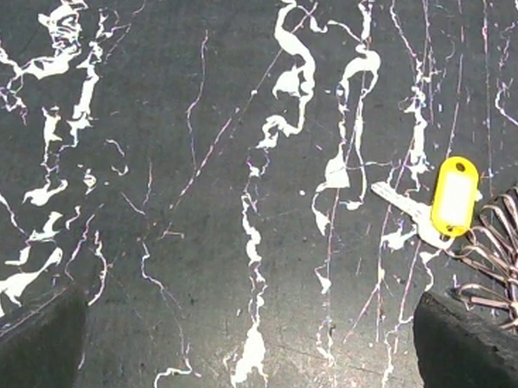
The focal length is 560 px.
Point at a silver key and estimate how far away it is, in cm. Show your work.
Position in the image: (419, 213)
Endpoints: (384, 182), (448, 246)
Span in pixels = √((448 - 384)² + (246 - 182)²) = 91 px
Physical span ≈ 4.9 cm
Distance from the camera = focal length · physical span / span in pixels = 560 · 4.9 / 91 = 30.2 cm
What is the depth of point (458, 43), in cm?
33.9
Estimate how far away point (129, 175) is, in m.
0.296
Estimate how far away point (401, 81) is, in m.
0.327
